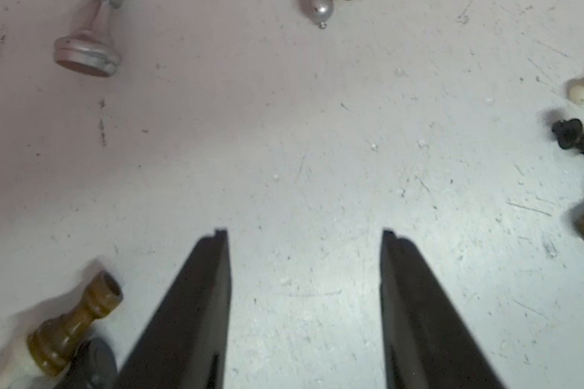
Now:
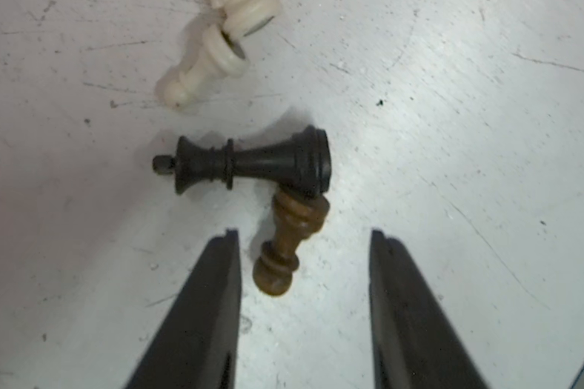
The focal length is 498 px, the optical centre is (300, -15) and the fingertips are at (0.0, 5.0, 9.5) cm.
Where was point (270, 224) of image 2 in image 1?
out of view
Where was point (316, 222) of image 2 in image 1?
out of view
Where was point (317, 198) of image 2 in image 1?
out of view
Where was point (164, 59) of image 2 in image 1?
[572, 71]
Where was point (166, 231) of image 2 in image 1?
[534, 167]
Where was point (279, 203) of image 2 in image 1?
out of view
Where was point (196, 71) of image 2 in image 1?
out of view
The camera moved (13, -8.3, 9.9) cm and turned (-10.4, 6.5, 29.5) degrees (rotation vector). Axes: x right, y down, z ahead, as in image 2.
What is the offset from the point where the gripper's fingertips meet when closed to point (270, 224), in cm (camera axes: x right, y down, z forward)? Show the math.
Match in image 1: out of view, so can't triangulate
Depth ≈ 14.5 cm
Right of the camera ≈ -0.9 cm
Down from the camera ≈ 6.5 cm
Offset = (right, down, depth) - fingertips = (-0.9, 6.5, 14.5) - (0.0, 5.0, 9.5) = (-0.9, 1.5, 5.0) cm
Would the fingertips close on that exact spot? no
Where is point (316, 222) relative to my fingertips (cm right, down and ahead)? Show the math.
Match in image 1: out of view, so can't triangulate
Depth ≈ 13.3 cm
Right of the camera ≈ 0.4 cm
Down from the camera ≈ 6.0 cm
Offset = (right, down, depth) - fingertips = (0.4, 6.0, 13.3) - (0.0, 5.0, 9.5) = (0.4, 1.0, 3.8) cm
Would the fingertips close on that exact spot? no
